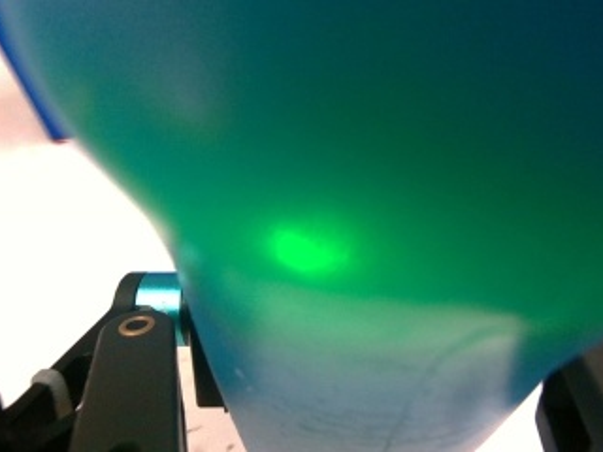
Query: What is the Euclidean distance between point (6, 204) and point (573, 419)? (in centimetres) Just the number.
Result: 32.5
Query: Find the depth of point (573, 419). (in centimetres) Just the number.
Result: 6.7
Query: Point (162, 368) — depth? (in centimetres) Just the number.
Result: 6.4
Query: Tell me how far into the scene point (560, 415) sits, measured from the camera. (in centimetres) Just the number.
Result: 6.9
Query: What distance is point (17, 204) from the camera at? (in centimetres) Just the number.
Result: 27.4
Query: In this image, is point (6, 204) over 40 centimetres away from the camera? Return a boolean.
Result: false
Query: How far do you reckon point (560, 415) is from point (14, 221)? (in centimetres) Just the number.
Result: 30.6
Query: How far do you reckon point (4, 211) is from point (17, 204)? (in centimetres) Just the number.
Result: 0.9
